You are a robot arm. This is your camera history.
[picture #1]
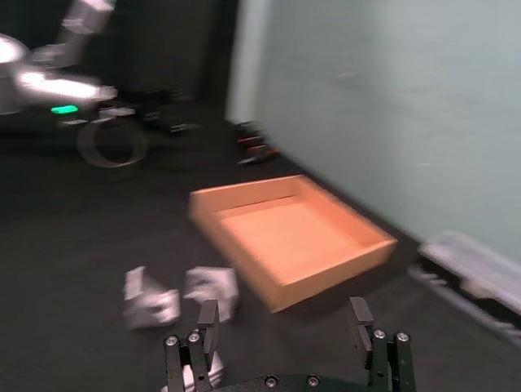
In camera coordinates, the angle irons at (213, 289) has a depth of 33 centimetres.
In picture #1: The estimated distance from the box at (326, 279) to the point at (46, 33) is 88 centimetres.
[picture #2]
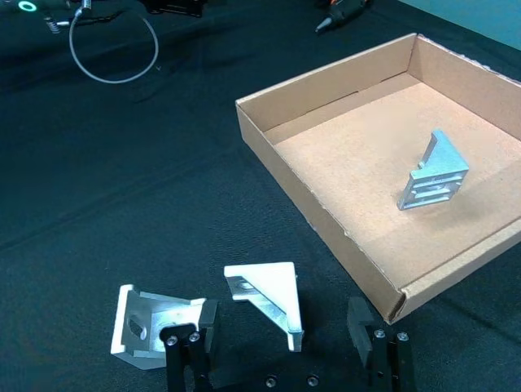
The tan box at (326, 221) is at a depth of 20 centimetres.
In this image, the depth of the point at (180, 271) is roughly 22 centimetres.
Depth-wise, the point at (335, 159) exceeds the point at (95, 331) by 8 centimetres.
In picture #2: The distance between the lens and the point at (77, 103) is 36 centimetres.
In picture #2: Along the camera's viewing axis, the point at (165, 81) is 38 centimetres out.
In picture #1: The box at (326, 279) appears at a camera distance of 37 centimetres.
